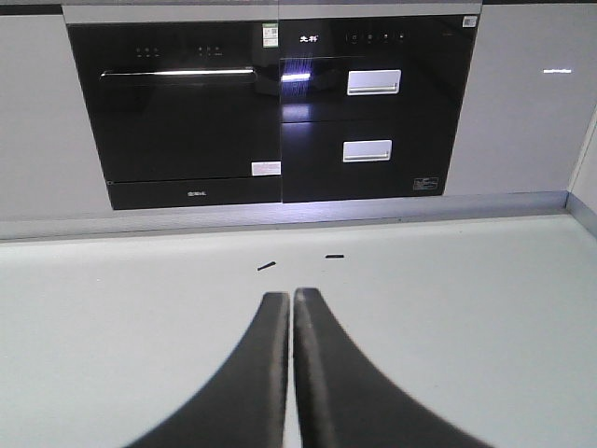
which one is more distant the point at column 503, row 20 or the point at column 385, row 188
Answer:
point at column 385, row 188
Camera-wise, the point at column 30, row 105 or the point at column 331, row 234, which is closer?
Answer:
point at column 30, row 105
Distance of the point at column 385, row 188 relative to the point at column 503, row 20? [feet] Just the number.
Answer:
2.1
